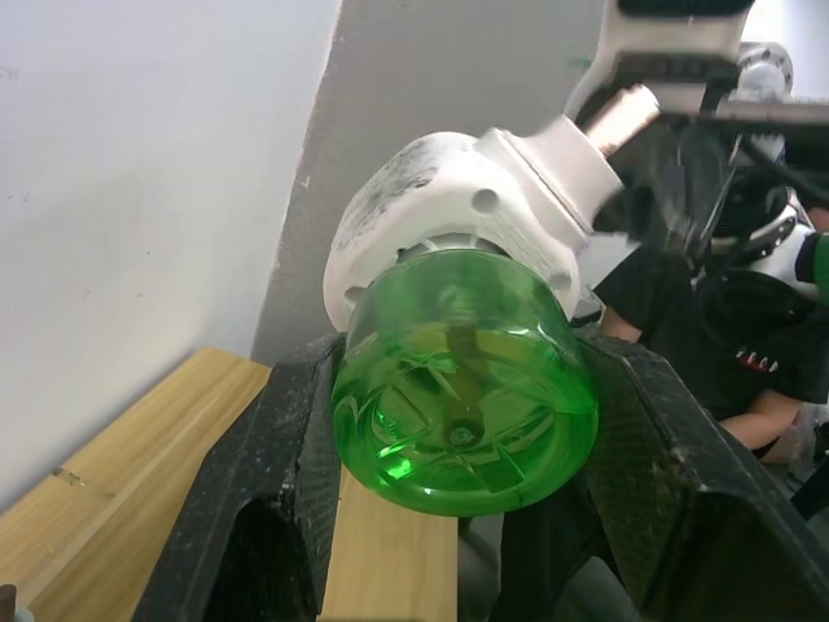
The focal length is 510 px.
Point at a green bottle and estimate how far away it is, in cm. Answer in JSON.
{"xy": [464, 402], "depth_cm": 8.2}
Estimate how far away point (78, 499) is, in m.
0.334
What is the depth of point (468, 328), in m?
0.074
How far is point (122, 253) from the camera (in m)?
0.360
